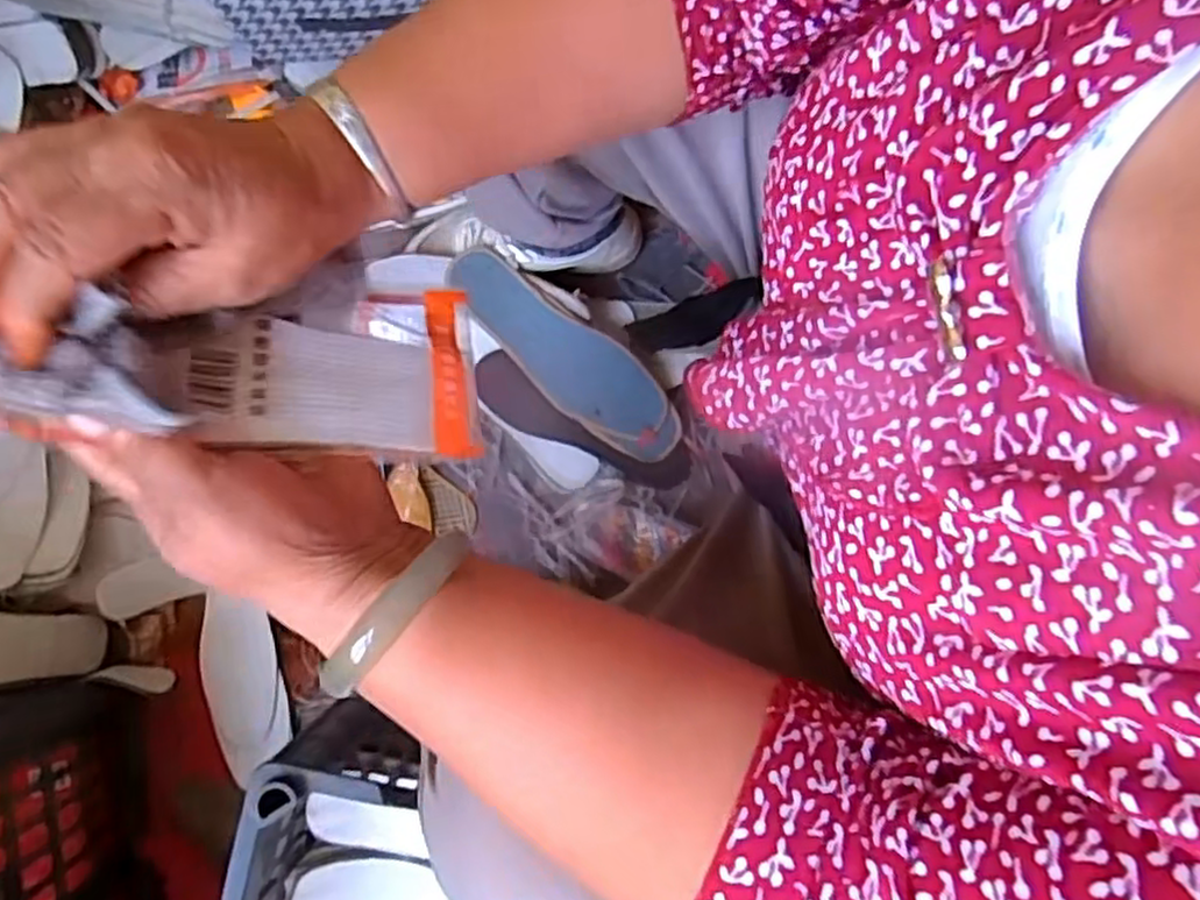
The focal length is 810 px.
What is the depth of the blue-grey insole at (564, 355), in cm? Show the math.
Edge pixels: (447, 269), (679, 444)
Physical span ≈ 28.3 cm
Apparent span = sqrt((679 - 447)^2 + (444 - 269)^2) = 291 px
Depth = focal length * physical span / apparent span = 810 * 28.3 / 291 = 78.8 cm
